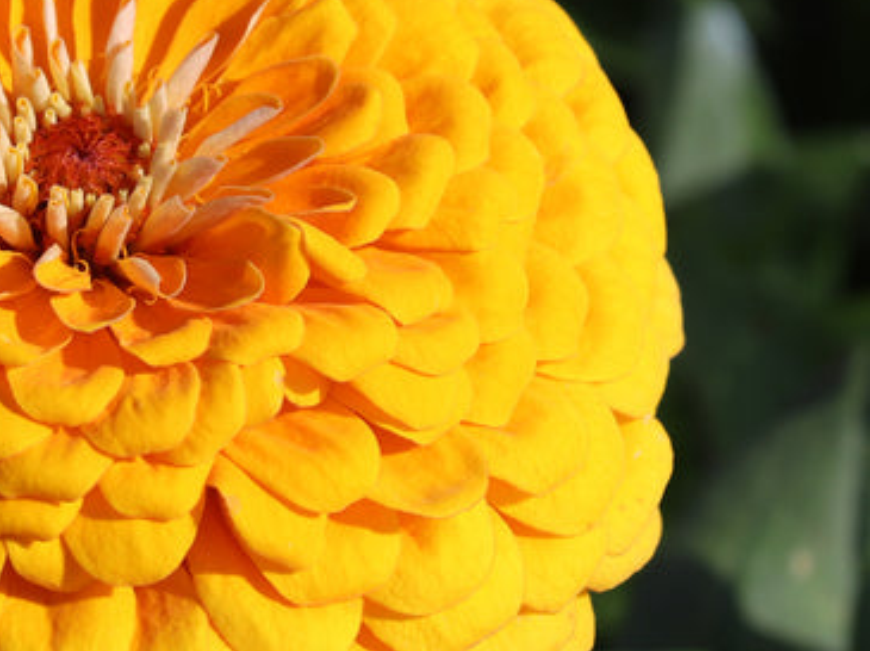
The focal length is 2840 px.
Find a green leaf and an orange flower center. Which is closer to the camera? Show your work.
Green leaf: at (711, 94), depth ≈ 30.0 cm
Orange flower center: at (94, 151), depth ≈ 20.0 cm
Depths: 20.0 < 30.0
Answer: orange flower center
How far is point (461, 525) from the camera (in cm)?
18.0
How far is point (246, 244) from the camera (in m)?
0.188
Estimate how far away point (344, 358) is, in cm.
17.9
